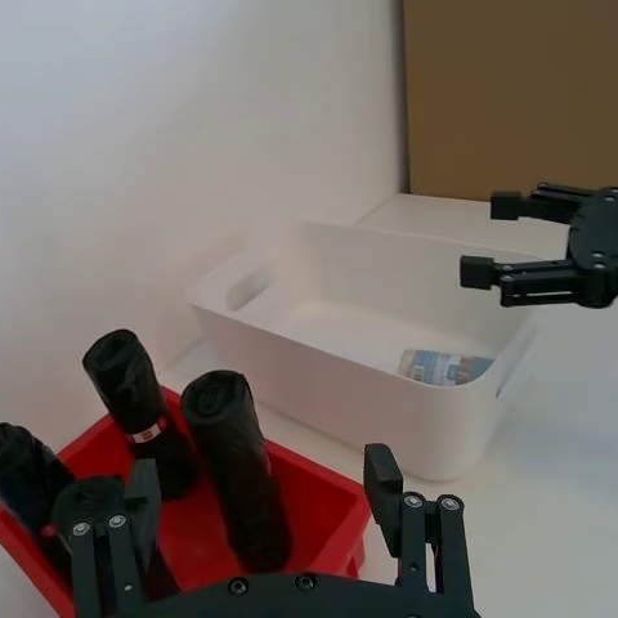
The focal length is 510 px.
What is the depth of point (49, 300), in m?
0.482
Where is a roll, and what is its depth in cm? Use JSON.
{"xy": [216, 404], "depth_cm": 29.6}
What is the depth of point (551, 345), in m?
0.492
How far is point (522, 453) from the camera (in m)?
0.401
